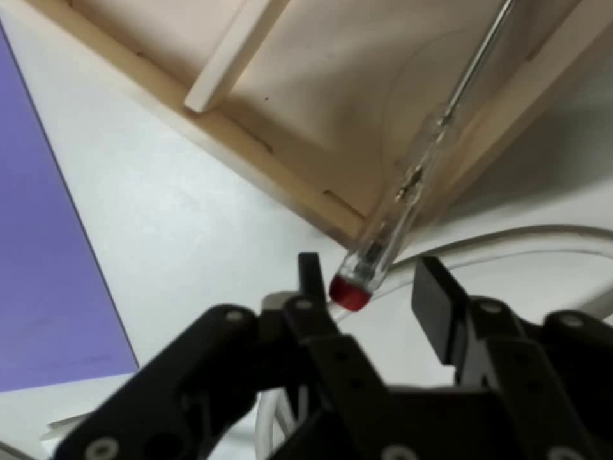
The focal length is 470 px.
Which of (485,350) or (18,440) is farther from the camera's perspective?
(18,440)

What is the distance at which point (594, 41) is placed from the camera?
15.2cm

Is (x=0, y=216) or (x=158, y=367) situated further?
(x=0, y=216)

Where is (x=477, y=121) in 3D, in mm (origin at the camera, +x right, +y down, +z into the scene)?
(63, -40, 177)

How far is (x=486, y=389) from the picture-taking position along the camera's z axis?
9.8cm

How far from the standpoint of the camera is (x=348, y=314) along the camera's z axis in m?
0.22

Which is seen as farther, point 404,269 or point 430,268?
point 404,269

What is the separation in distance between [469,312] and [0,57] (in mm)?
188

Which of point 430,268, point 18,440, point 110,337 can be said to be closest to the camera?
point 430,268

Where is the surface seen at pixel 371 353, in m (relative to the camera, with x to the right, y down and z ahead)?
(0.032, 0.061, 0.233)

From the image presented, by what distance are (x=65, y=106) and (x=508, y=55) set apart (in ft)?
0.56

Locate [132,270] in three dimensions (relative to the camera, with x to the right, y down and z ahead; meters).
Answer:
(-0.081, 0.019, 0.213)

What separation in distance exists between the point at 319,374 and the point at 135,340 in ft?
0.54

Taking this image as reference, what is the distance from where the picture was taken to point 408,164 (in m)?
0.17

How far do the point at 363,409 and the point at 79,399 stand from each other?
0.22 m

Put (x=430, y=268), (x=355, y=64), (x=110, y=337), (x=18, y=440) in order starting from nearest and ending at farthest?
(x=430, y=268)
(x=355, y=64)
(x=110, y=337)
(x=18, y=440)

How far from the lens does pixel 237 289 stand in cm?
21.8

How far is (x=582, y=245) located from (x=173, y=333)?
191 millimetres

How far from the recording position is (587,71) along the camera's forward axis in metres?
0.18

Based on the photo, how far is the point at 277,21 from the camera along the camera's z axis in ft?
0.56

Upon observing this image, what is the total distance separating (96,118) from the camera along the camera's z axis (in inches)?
7.26

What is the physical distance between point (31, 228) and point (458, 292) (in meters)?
0.18

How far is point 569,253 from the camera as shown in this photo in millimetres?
214
